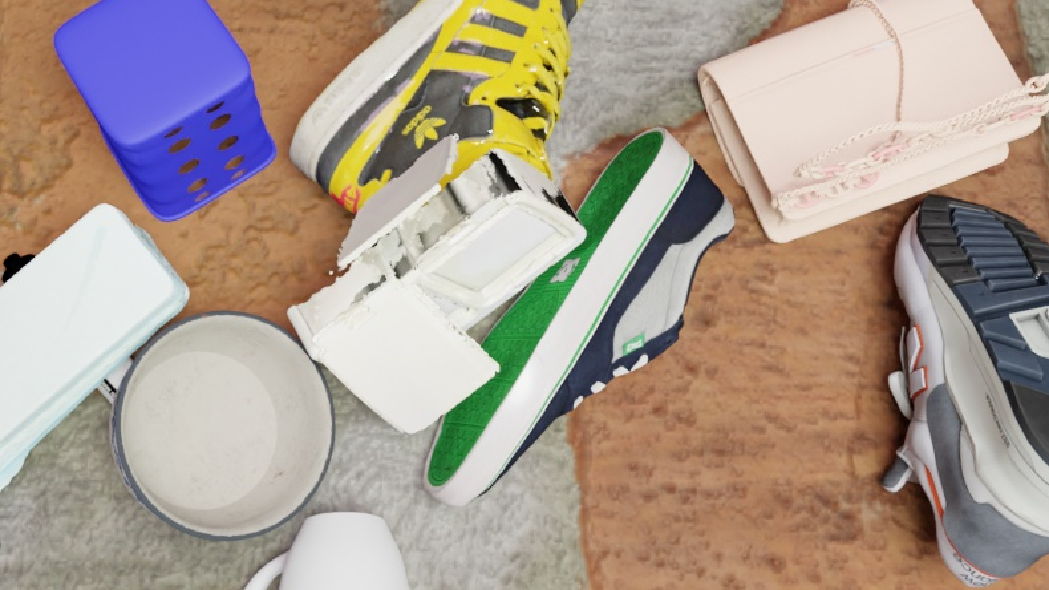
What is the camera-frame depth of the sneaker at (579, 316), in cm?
66.0
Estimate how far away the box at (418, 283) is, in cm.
58.7
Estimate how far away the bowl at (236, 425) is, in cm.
63.8
